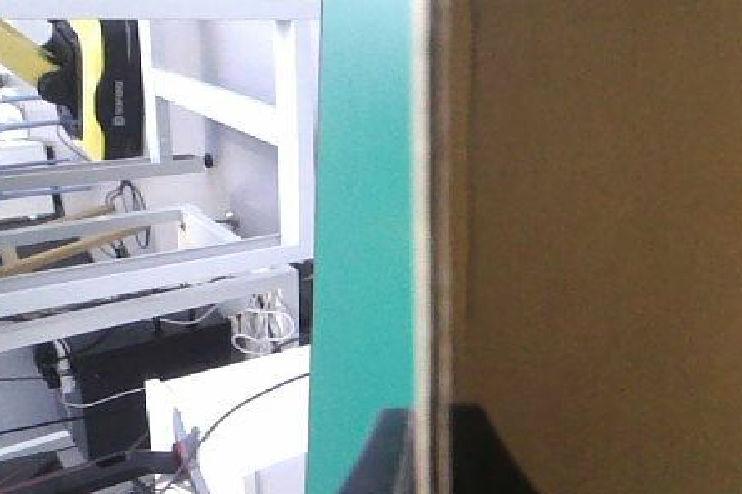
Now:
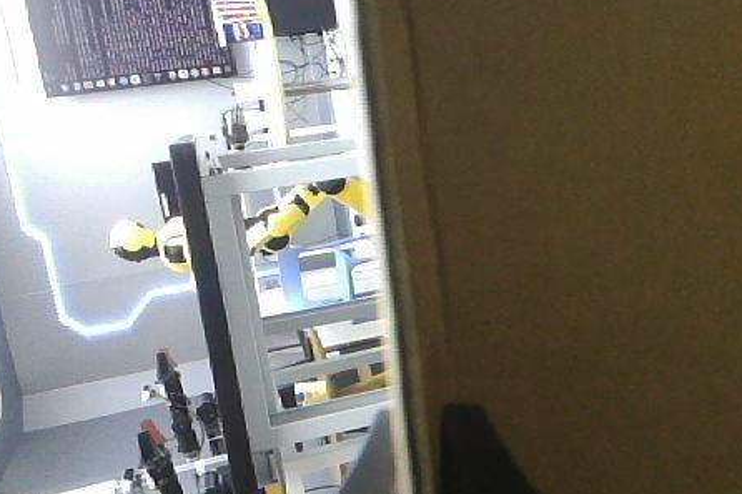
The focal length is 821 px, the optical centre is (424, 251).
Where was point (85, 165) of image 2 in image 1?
out of view
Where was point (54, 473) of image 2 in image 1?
out of view
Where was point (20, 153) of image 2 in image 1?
out of view
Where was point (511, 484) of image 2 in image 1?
on the gripper
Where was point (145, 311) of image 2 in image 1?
out of view
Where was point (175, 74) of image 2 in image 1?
out of view
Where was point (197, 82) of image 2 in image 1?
out of view
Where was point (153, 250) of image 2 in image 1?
out of view
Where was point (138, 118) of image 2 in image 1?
out of view
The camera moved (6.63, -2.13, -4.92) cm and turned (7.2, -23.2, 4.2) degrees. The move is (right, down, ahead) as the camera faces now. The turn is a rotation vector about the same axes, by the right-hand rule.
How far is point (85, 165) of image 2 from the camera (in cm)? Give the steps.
In image 1: out of view, so can't triangulate
Estimated depth ≈ 497.1 cm
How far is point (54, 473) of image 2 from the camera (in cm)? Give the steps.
In image 1: out of view, so can't triangulate
Estimated depth ≈ 467.0 cm
